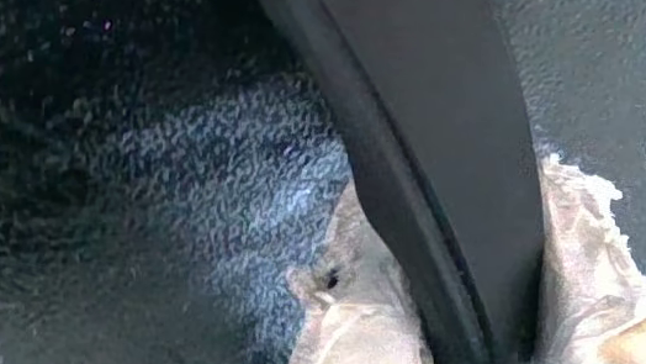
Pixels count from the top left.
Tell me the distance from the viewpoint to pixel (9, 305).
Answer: 0.309 m
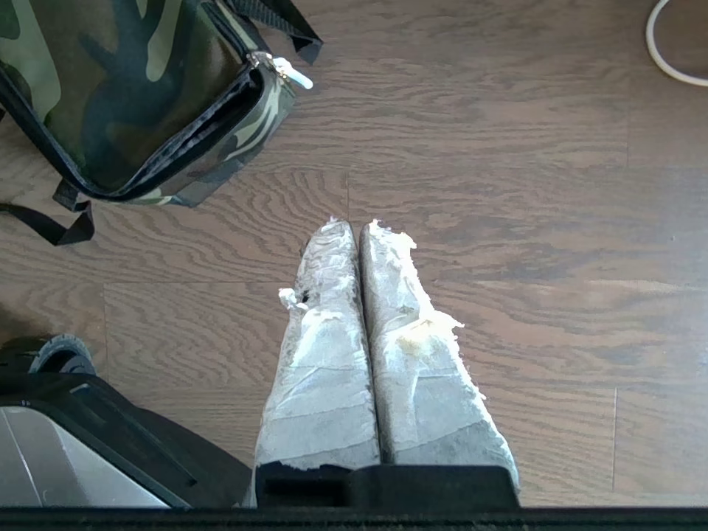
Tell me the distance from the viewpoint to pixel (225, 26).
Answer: 0.385 m
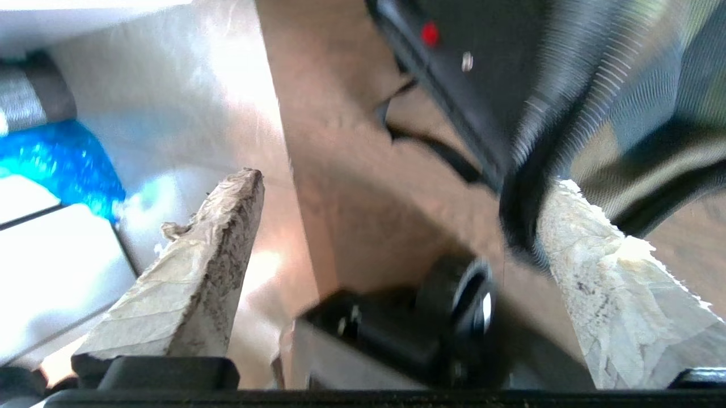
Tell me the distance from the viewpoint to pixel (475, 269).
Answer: 0.489 m
